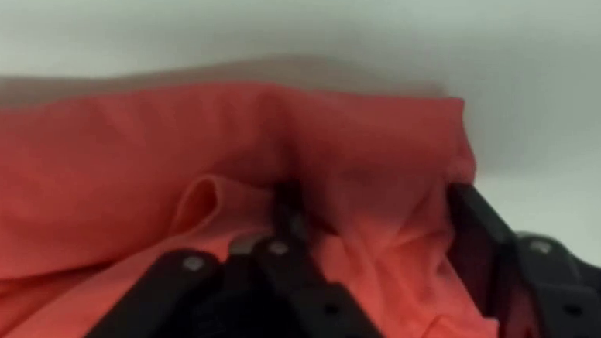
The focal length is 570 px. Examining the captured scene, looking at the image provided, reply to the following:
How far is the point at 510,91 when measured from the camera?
0.178m

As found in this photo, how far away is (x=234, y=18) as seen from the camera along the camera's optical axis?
0.514 feet

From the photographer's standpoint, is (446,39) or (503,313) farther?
(446,39)

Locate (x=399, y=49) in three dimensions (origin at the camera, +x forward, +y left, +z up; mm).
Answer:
(167, -29, 35)

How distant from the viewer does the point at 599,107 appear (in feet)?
0.609

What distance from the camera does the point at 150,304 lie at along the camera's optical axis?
105mm

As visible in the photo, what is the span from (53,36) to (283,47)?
0.209 ft

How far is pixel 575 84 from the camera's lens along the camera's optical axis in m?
0.181

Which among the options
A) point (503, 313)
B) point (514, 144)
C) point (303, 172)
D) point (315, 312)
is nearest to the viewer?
point (315, 312)

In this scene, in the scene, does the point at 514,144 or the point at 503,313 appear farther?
the point at 514,144

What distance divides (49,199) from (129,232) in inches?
0.92

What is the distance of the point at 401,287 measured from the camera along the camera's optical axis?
0.158 metres

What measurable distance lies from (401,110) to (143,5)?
0.250 ft

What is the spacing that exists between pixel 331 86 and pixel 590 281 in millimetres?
84

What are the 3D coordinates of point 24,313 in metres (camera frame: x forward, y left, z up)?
(0.162, 0.080, -0.042)

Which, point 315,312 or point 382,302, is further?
point 382,302

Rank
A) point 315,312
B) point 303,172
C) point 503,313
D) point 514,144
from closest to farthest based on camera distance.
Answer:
point 315,312, point 503,313, point 303,172, point 514,144

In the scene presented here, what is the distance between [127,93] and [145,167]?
0.81 inches

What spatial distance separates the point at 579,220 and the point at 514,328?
0.101 metres

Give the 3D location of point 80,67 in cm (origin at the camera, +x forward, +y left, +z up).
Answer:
(15.7, 6.2, 2.9)

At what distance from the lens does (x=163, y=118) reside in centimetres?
15.1

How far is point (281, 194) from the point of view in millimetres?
158

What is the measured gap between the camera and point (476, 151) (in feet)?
0.608
